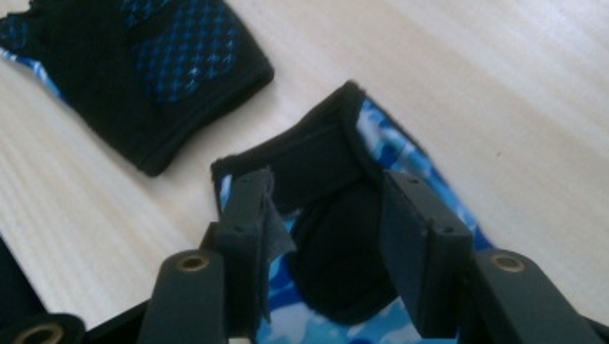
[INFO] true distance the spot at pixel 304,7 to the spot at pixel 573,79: 123 millimeters
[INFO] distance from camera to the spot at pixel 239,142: 156 millimeters
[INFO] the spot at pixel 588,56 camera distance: 171 millimeters
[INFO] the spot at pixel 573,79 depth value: 167 millimeters
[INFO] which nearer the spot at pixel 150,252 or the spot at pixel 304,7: The spot at pixel 150,252
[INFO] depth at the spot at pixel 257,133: 158 millimeters
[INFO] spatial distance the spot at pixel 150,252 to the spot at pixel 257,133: 62 millimeters
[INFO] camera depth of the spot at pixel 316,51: 173 millimeters
